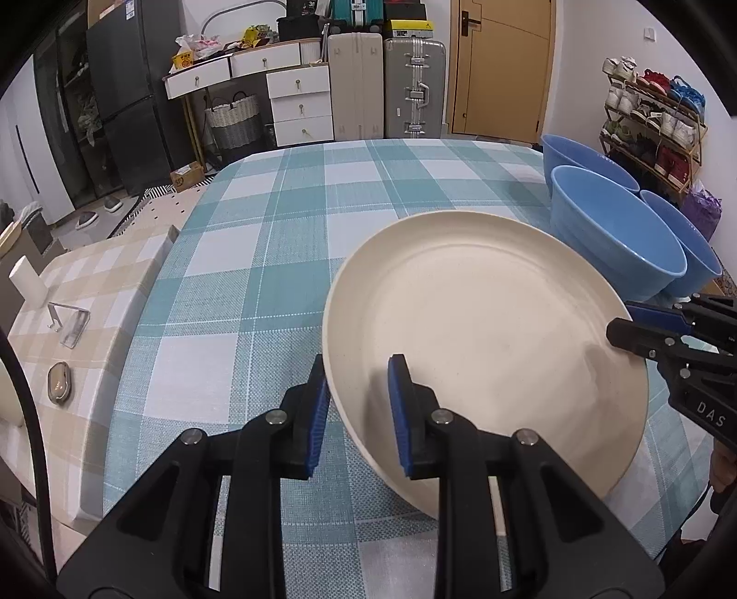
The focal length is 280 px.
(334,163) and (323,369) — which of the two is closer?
(323,369)

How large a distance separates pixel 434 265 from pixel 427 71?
6.435ft

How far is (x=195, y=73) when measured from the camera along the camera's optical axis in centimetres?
125.9

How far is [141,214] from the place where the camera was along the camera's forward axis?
5.207ft

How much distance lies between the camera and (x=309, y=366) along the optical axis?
214 millimetres

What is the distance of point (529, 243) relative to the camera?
0.676ft

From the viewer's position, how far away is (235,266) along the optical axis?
30.0cm

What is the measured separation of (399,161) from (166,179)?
85.98 inches

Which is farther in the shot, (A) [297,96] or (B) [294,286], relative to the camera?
(A) [297,96]

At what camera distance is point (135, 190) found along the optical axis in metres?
1.88

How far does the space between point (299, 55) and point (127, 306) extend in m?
1.82

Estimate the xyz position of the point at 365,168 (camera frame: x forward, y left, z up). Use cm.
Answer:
(47.0, -1.2, 21.1)

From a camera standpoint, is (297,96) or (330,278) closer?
(330,278)

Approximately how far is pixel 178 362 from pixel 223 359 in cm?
4.9

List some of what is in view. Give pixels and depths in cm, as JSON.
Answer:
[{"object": "large cream plate", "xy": [484, 332], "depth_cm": 17.8}, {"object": "teal checked tablecloth", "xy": [286, 240], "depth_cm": 33.0}]

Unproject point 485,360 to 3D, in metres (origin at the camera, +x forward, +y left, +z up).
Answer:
(0.166, -0.082, -0.047)

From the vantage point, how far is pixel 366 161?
0.50 meters

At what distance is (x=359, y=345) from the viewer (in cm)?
15.6
